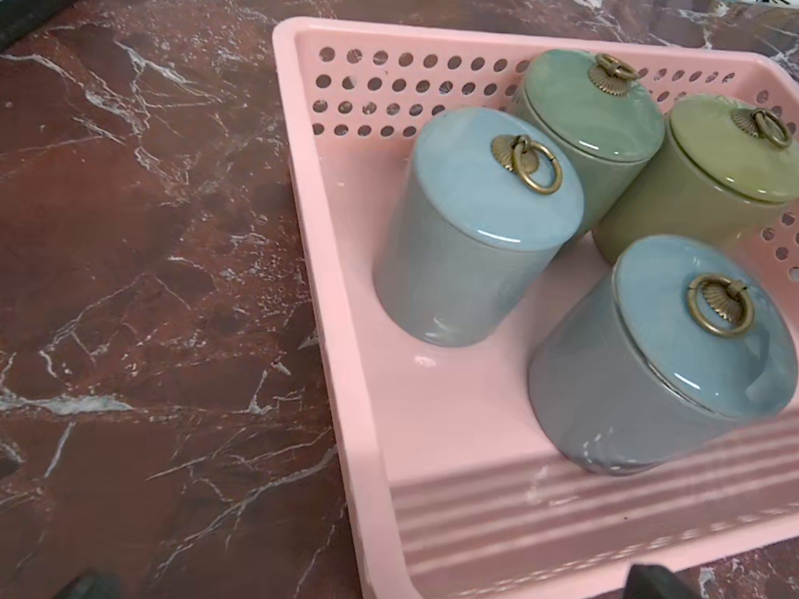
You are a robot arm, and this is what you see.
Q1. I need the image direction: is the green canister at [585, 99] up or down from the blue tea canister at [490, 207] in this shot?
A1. Up

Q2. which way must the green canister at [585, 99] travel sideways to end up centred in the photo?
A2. Left

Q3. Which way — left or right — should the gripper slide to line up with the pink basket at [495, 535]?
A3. Right

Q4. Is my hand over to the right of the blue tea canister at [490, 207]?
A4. No

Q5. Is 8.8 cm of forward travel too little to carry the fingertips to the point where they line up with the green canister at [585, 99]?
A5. Yes

